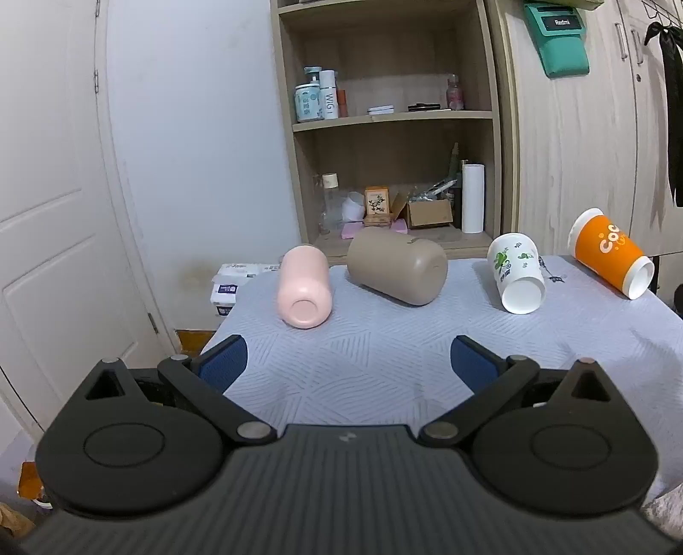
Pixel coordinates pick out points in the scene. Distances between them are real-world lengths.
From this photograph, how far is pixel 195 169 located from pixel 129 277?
0.550 m

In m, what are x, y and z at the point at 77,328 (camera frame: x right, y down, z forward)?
(-0.964, 0.232, 0.821)

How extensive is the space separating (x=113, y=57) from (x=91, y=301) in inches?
40.31

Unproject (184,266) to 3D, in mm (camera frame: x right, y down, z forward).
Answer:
(-690, 8, 1238)

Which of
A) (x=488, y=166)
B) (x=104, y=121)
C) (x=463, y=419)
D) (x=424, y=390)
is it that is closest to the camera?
(x=463, y=419)

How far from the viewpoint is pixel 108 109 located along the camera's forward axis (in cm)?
92.9

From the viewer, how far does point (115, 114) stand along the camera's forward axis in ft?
3.156

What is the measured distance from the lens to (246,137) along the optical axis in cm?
101.1

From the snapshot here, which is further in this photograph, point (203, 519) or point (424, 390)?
point (424, 390)

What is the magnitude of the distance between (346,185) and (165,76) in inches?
33.09

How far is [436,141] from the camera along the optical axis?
35.44 inches

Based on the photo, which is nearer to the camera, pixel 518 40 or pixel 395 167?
pixel 518 40

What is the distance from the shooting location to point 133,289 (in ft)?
3.788

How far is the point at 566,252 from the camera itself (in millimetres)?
653

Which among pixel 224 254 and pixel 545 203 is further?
pixel 224 254

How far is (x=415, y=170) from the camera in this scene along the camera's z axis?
0.947 meters

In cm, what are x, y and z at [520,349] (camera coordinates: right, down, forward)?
(16.9, 8.3, 26.7)

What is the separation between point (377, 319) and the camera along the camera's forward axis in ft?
1.139

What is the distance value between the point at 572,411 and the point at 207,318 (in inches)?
57.93

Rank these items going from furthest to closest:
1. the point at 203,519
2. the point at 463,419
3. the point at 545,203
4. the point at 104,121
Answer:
the point at 104,121 → the point at 545,203 → the point at 463,419 → the point at 203,519

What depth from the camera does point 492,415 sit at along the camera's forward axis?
0.063 meters

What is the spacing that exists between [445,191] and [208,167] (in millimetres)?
830

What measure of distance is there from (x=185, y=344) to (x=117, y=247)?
23.94 inches
